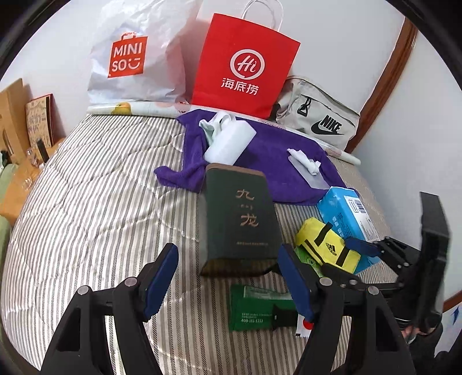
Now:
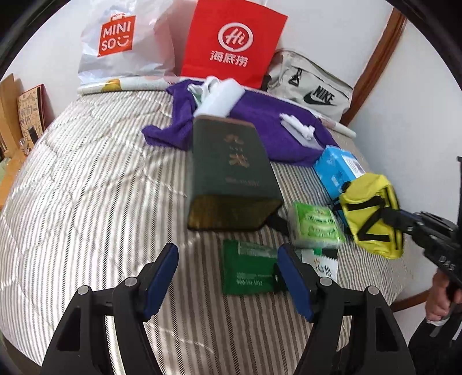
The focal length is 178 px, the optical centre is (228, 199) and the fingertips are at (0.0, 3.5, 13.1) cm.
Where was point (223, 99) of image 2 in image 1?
[234, 142]
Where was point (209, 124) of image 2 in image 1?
[221, 176]
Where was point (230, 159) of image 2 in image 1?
[242, 221]
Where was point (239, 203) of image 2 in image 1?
[247, 259]
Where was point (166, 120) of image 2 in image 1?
[177, 155]
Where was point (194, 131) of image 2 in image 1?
[207, 181]
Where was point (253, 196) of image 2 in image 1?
[260, 257]
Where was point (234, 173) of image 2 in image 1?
[244, 235]
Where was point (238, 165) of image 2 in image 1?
[248, 225]
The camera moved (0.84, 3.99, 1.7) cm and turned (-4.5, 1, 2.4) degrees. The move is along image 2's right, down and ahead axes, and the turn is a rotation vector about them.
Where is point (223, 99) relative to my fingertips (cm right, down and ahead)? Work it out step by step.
Same point in image 1: (234, 142)
Lens distortion: too large to triangulate
Depth by eye ≈ 22.0 cm
Right of the camera ≈ -0.7 cm
Down from the camera ≈ -14.1 cm
Offset = (right, down, depth) − fingertips = (-0.7, -14.1, 22.0) − (0.0, 3.5, 13.1) = (-0.7, -17.6, 8.9) cm
Between the fingers? no
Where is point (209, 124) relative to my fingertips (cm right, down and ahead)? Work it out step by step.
Same point in image 1: (221, 176)
Lens distortion: too large to triangulate
Depth by eye ≈ 18.0 cm
Right of the camera ≈ -2.0 cm
Down from the camera ≈ -8.2 cm
Offset = (right, down, depth) − fingertips = (-2.0, -8.2, 18.0) − (0.0, 3.5, 13.1) = (-2.0, -11.7, 4.9) cm
Between the fingers? no
